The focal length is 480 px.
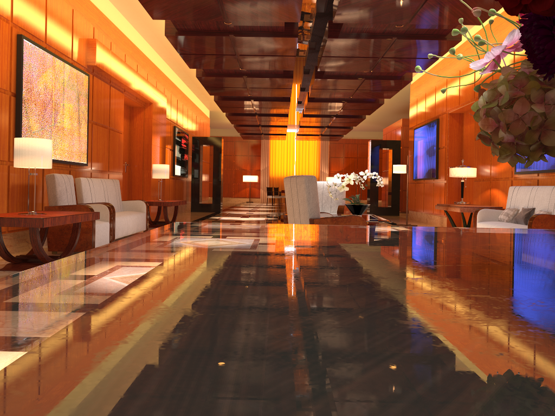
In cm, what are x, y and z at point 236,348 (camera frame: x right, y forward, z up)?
(-2, 28, -9)

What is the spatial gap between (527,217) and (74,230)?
5.77 meters

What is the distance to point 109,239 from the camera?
6.26m

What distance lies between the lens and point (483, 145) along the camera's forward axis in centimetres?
899

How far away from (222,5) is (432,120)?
726cm

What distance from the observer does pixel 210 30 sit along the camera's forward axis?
7.78 meters

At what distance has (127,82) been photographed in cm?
918

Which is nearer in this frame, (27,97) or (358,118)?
(27,97)

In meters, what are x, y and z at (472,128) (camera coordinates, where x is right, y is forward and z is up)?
(4.25, 10.48, 1.32)

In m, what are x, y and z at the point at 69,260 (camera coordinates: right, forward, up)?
(-0.25, 0.58, -0.09)

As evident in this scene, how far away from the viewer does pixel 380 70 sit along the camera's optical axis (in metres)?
9.81

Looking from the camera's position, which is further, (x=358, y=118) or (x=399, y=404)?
(x=358, y=118)

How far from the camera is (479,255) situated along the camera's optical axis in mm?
696

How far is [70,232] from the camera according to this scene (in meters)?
5.64

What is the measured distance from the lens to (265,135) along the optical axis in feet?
72.9

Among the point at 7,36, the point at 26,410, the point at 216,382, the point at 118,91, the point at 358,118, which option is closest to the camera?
the point at 26,410

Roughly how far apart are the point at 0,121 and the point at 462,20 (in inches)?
226

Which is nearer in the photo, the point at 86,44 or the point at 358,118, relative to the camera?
the point at 86,44

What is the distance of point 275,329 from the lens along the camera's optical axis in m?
0.31

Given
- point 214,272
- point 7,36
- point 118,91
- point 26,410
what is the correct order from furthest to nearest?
point 118,91
point 7,36
point 214,272
point 26,410

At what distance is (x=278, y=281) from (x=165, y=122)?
12234 millimetres

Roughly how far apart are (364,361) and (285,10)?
22.3ft

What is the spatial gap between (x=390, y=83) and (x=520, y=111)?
10955 millimetres
